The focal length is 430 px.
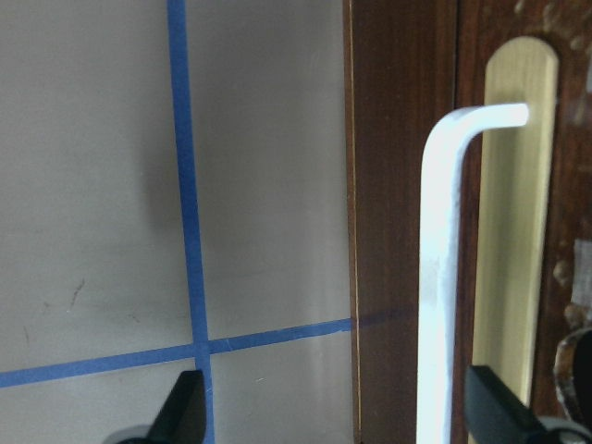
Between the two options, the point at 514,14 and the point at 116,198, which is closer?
the point at 514,14

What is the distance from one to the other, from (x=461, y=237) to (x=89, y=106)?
0.210 meters

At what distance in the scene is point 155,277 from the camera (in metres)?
0.273

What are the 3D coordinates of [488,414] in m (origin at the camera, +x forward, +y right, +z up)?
(0.127, 0.057, -0.057)

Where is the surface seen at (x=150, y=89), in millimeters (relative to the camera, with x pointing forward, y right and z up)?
(250, -86, 79)

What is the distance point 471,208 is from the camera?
0.569 feet

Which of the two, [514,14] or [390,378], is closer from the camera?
[514,14]

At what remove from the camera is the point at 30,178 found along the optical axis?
0.792 ft

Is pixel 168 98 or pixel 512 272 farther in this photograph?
pixel 168 98

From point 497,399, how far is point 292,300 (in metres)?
0.192

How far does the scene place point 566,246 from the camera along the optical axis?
13.3 centimetres

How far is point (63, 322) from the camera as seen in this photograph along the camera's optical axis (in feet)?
0.859

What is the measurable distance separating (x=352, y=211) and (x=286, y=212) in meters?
0.046

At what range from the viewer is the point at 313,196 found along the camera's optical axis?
0.293 meters

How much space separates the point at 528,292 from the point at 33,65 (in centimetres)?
26.1

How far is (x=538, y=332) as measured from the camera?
14.8cm

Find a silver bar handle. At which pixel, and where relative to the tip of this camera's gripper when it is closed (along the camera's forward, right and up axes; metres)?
(440,278), offset (-0.015, 0.036, 0.039)

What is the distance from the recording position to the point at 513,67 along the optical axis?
141mm
